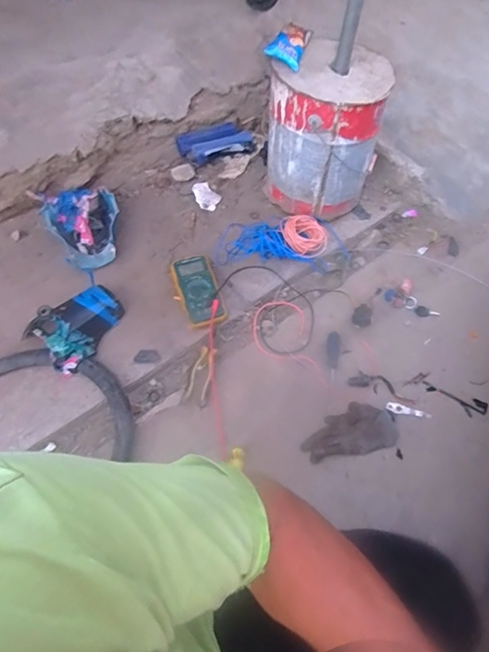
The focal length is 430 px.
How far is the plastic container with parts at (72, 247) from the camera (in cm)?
109.1
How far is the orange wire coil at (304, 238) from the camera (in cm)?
111.8
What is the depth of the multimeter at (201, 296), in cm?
103.6
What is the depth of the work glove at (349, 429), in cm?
89.1
